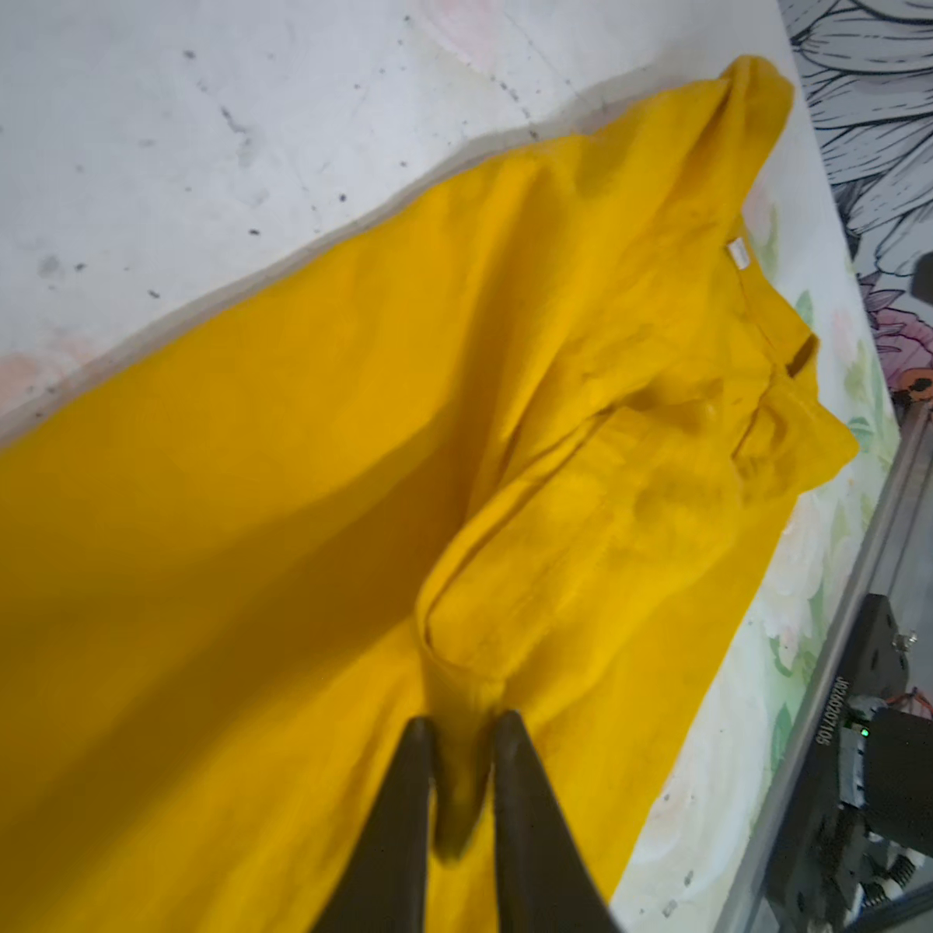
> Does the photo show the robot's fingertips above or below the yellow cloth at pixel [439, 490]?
below
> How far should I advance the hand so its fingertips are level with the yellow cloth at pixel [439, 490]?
61 millimeters
